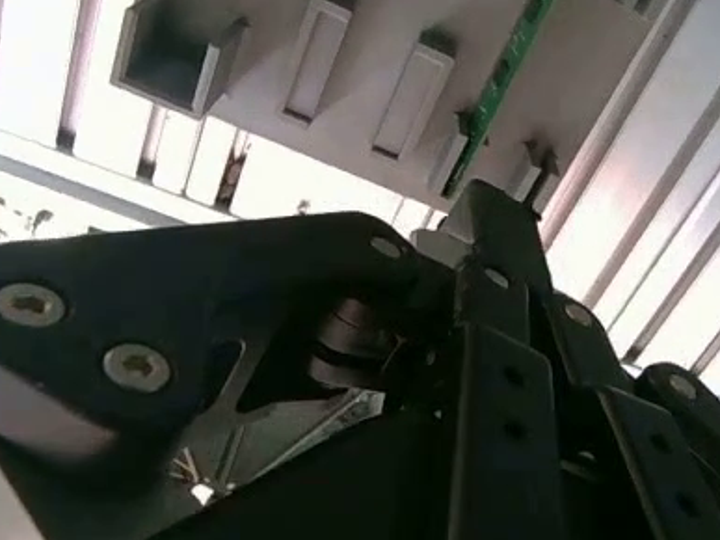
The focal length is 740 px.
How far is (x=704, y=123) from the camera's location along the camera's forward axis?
0.331 meters

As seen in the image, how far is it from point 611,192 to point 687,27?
0.085 meters

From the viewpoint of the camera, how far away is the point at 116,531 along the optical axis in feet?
0.238

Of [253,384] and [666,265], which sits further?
[666,265]

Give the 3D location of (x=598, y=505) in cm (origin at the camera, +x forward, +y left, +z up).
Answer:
(8.9, -3.0, -2.9)

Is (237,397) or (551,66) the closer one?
(237,397)

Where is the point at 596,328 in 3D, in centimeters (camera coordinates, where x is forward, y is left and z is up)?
(12.8, -4.2, -1.0)

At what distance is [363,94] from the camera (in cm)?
33.6

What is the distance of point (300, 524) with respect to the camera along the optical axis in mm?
71

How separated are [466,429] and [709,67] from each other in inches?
11.72

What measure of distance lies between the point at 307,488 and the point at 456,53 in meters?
0.277

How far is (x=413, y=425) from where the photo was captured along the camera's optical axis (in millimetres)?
90

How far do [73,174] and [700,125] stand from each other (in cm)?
30.7

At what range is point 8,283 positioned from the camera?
0.267 feet

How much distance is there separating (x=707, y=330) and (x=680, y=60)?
15.6 cm

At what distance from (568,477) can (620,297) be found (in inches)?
12.41

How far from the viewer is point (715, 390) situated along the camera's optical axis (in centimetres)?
40.9

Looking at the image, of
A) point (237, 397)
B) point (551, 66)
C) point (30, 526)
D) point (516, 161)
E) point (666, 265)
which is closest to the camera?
point (30, 526)

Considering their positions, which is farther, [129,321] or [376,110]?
[376,110]

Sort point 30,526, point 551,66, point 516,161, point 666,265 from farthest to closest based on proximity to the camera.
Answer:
point 666,265, point 516,161, point 551,66, point 30,526

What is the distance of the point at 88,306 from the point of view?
83 mm

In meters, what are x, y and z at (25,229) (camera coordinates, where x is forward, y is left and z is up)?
(0.412, 0.176, 0.021)

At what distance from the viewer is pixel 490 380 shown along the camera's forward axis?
0.091 meters
